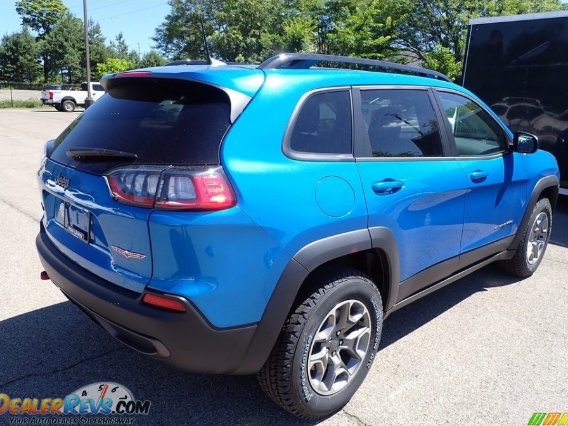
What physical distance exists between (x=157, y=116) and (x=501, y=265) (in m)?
3.68

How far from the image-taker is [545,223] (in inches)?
181

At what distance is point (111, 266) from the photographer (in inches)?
84.4

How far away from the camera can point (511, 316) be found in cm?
367

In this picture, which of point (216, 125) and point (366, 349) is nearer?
point (216, 125)

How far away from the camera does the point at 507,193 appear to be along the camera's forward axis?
3770 mm

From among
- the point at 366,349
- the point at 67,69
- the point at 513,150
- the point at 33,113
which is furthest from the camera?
the point at 67,69

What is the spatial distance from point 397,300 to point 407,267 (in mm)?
216

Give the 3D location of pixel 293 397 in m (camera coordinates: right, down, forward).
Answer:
(0.04, 0.90, 2.27)

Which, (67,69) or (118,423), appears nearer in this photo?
(118,423)

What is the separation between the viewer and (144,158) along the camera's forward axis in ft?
6.80

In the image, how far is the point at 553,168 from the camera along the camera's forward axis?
4.45 m

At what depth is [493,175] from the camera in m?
3.55

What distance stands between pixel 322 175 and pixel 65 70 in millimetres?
64219

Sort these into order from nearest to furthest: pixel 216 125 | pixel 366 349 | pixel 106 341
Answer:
1. pixel 216 125
2. pixel 366 349
3. pixel 106 341

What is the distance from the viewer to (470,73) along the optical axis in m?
7.96

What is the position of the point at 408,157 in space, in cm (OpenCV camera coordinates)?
(76, -34, 283)

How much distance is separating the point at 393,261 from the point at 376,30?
24.2 m

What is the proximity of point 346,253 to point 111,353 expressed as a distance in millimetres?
1698

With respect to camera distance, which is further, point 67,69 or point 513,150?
point 67,69

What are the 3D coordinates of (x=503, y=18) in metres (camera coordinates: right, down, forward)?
(3.40, -3.03, 7.23)

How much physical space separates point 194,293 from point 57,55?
2452 inches

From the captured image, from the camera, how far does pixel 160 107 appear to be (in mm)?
2307
